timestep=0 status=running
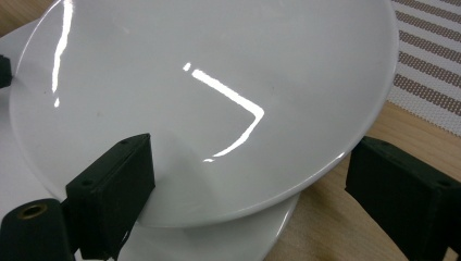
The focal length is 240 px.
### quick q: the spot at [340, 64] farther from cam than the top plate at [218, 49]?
No.

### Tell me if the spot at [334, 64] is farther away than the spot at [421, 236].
Yes.

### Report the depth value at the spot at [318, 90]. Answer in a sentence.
Relative to the camera, the spot at [318, 90] sits at a depth of 97 millimeters.

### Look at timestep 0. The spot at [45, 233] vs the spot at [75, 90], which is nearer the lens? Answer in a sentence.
Between the spot at [45, 233] and the spot at [75, 90], the one that comes first in depth is the spot at [45, 233].

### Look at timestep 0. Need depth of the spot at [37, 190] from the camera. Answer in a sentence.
From the lens, the spot at [37, 190] is about 96 millimeters away.

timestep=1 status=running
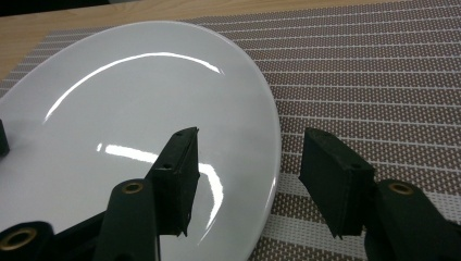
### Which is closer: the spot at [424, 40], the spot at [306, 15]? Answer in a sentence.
Between the spot at [424, 40] and the spot at [306, 15], the one that comes first in depth is the spot at [424, 40].

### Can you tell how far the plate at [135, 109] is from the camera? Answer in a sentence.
The range from the camera to the plate at [135, 109] is 177 millimeters.

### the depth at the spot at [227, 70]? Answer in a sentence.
Along the camera's viewing axis, the spot at [227, 70] is 162 millimeters out.

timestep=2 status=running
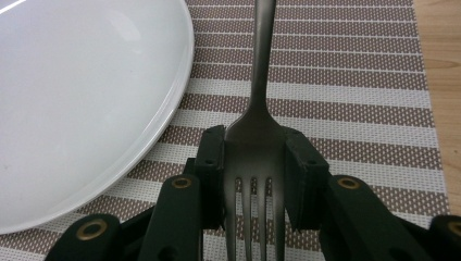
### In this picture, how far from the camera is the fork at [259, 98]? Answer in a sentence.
Measured from the camera, the fork at [259, 98] is 85 millimeters away.

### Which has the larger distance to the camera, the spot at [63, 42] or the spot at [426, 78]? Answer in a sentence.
From the camera's viewpoint, the farther of the spot at [63, 42] and the spot at [426, 78] is the spot at [63, 42].

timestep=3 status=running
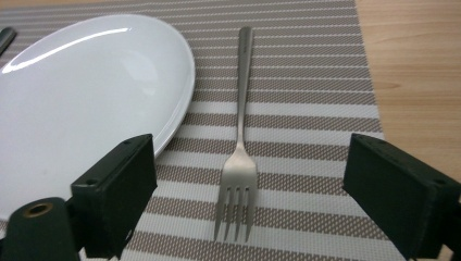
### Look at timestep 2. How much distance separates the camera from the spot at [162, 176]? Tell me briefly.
The spot at [162, 176] is at a depth of 132 millimeters.

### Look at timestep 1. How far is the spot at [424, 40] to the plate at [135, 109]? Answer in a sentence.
In the real scene, the spot at [424, 40] and the plate at [135, 109] are separated by 205 millimeters, point to point.

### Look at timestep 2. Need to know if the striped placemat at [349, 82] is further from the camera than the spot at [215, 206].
Yes.

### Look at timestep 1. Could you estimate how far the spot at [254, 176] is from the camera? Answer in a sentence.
The distance between the lens and the spot at [254, 176] is 118 millimeters.

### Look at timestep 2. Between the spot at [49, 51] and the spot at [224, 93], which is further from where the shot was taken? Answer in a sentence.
When the spot at [224, 93] and the spot at [49, 51] are compared by camera distance, the farther is the spot at [49, 51].

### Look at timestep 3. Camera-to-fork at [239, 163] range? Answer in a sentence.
The z-distance from the camera to the fork at [239, 163] is 161 millimeters.

